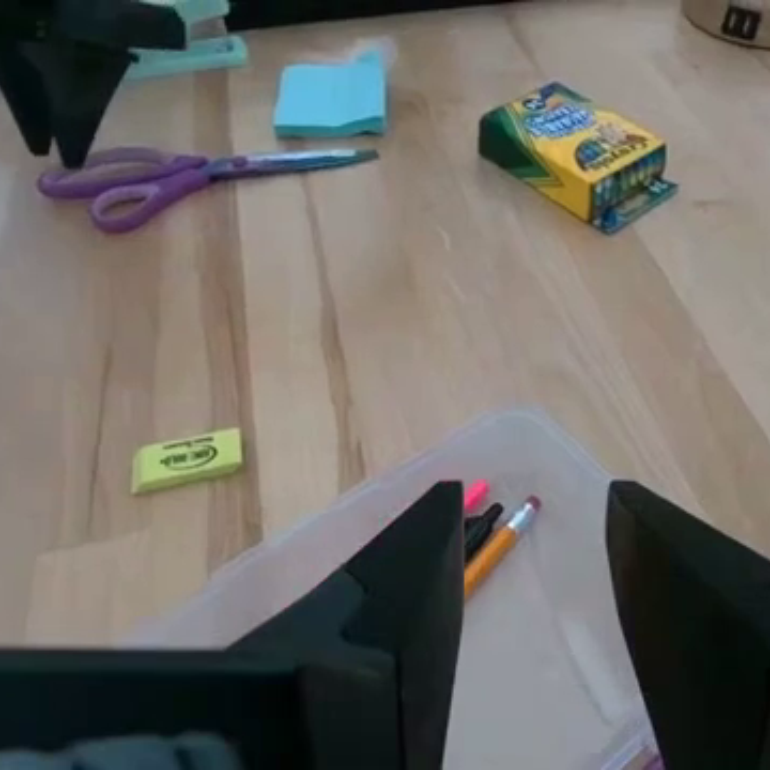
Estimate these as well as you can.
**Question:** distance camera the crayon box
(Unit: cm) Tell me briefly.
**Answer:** It's roughly 42.4cm from the lens.

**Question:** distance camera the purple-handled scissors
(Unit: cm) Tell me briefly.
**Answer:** It's roughly 42.9cm from the lens.

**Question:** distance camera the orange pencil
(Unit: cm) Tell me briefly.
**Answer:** It's roughly 28.6cm from the lens.

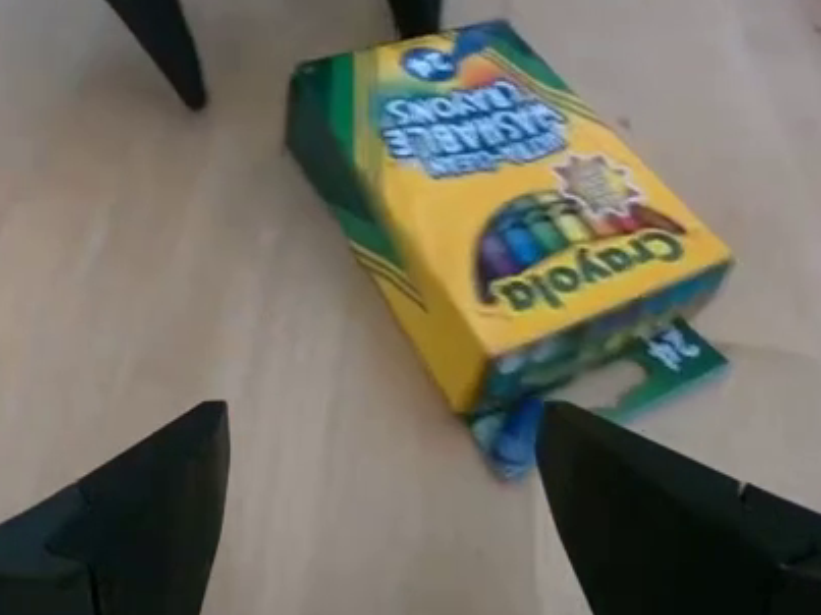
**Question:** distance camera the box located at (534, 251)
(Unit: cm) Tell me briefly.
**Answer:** It's roughly 14.5cm from the lens.

